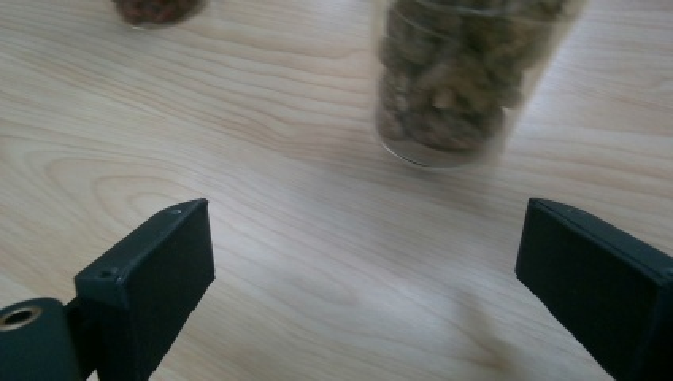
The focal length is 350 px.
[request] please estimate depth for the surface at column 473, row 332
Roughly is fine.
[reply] about 11 cm
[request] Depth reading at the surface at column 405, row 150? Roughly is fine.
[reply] about 14 cm
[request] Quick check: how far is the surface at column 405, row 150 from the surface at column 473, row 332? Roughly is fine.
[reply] about 7 cm
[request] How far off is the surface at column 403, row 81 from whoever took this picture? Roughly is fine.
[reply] about 12 cm
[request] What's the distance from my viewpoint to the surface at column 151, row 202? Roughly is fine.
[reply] about 15 cm
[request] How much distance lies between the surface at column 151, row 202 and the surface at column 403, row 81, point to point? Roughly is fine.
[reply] about 11 cm
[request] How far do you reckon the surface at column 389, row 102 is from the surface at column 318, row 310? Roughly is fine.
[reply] about 8 cm
